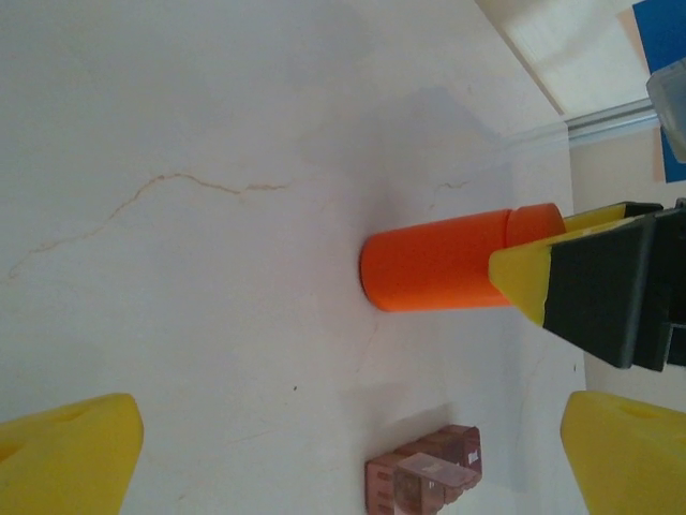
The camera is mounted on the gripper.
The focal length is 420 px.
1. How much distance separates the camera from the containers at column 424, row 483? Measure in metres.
0.225 m
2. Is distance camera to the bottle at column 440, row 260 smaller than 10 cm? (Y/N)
N
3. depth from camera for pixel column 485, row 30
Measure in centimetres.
47.1 cm
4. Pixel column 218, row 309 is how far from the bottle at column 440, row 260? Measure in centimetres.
11.7 cm
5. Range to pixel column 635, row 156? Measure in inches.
28.1 in
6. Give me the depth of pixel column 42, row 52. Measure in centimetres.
14.4 cm
